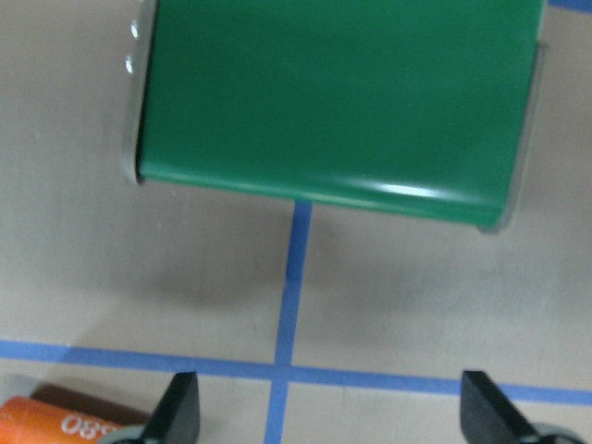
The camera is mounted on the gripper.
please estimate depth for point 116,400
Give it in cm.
23.8cm.
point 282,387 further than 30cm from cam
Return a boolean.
False
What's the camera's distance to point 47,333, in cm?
23.1cm.
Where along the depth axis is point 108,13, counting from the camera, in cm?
22.2cm.
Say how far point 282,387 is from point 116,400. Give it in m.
0.093m.
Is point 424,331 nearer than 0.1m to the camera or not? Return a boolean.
False
